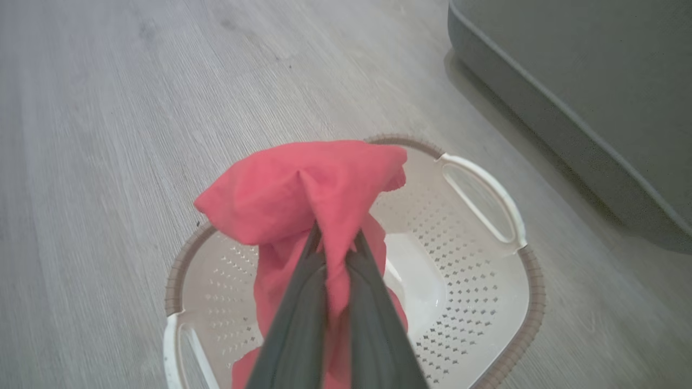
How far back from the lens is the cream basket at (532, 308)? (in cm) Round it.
I'd say 22 cm.
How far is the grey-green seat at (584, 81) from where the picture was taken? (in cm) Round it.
Around 34 cm.
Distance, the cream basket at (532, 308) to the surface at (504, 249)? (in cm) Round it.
Around 6 cm.
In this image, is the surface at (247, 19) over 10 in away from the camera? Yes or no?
yes
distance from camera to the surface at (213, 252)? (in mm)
Estimated at 240 mm.
